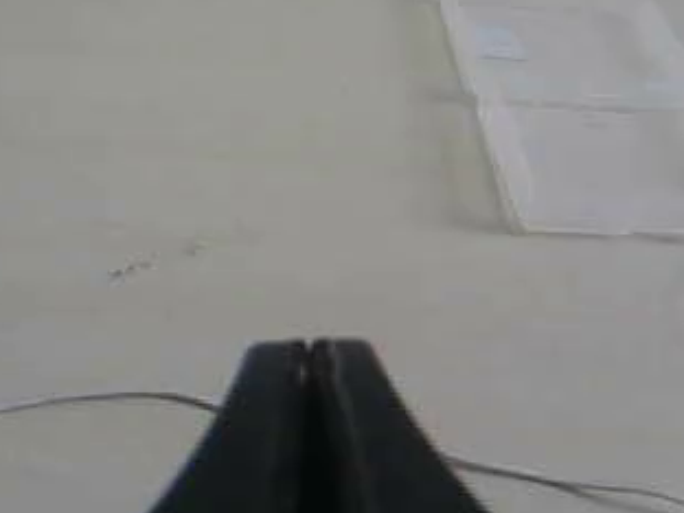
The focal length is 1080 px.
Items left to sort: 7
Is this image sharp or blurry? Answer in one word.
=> Blurry
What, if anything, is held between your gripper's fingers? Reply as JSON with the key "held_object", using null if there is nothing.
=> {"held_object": null}
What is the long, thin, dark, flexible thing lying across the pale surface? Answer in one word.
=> Cable
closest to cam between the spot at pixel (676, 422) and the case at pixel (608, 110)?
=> spot at pixel (676, 422)
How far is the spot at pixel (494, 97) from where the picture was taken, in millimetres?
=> 493
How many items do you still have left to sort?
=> 7 items
